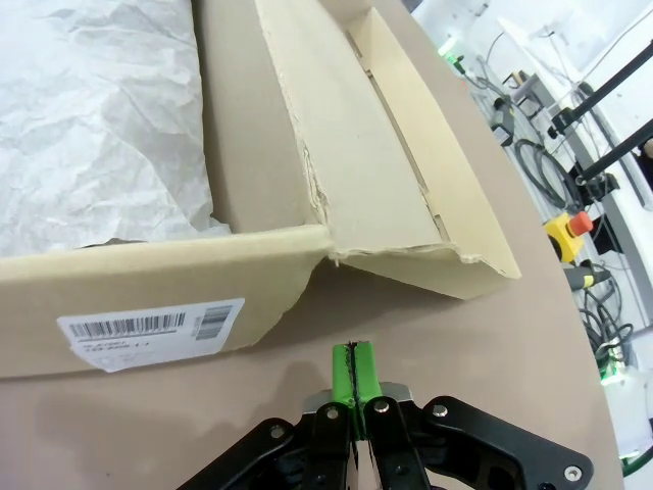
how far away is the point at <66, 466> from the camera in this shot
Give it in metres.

0.119

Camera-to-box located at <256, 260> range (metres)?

0.079

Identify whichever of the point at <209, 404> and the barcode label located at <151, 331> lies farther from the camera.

point at <209, 404>

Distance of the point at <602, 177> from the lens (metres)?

0.733

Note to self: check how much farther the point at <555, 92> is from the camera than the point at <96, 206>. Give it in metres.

0.773

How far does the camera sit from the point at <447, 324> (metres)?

0.255

